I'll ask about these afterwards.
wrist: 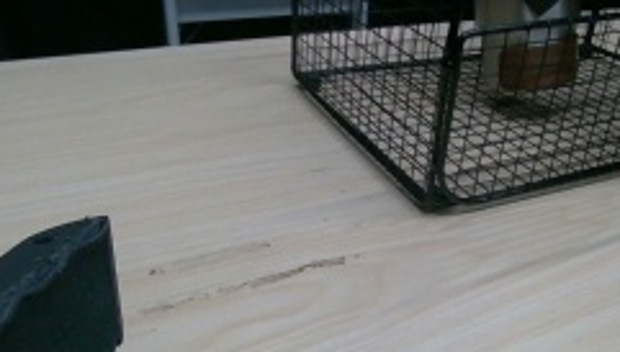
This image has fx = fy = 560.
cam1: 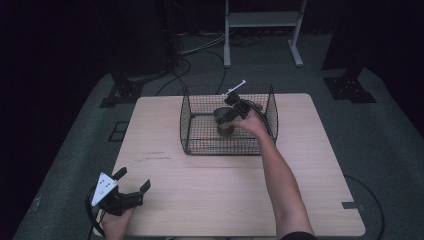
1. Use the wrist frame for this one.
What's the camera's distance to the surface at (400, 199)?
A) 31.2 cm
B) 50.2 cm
A) 31.2 cm
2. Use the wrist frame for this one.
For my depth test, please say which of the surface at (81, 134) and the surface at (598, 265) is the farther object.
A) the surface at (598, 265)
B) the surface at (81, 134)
B) the surface at (81, 134)
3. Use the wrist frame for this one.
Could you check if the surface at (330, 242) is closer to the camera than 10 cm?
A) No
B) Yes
A) No
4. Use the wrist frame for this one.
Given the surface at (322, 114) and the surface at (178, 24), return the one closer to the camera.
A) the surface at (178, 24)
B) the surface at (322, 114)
B) the surface at (322, 114)
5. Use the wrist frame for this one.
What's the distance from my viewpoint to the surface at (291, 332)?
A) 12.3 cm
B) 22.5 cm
B) 22.5 cm
